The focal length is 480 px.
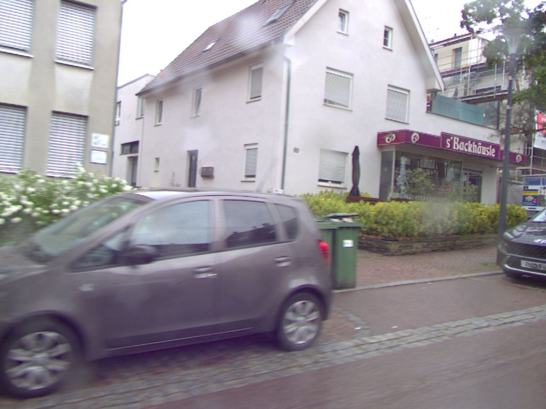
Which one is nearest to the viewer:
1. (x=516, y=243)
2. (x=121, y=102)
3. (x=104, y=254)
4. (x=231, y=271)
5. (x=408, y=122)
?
(x=104, y=254)

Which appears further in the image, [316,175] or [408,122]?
[408,122]

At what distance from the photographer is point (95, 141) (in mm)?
11901

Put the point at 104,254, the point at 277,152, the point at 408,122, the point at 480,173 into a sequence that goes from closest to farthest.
the point at 104,254 < the point at 277,152 < the point at 408,122 < the point at 480,173

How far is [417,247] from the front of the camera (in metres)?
12.8

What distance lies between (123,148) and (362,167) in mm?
14619

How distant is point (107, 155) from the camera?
12.2 metres

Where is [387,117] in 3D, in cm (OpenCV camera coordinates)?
(424, -317, 1865)

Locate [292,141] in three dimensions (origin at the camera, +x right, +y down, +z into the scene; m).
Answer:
(0.60, -2.00, 15.84)

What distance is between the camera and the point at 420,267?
982 centimetres

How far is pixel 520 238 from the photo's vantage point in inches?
362

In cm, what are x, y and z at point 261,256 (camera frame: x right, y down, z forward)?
(-11, 47, 449)

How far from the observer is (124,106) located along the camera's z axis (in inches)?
1010

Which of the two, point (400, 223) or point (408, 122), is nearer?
point (400, 223)

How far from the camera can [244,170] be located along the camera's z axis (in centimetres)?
1670

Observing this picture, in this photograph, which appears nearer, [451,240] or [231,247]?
[231,247]

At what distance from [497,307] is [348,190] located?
296 inches

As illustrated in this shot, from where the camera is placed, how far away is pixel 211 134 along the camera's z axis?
1837cm

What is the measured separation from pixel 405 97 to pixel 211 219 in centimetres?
1656

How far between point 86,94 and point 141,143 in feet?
39.7

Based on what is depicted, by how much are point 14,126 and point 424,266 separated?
384 inches

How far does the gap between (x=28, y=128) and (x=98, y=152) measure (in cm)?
180

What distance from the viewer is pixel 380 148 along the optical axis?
1850 cm
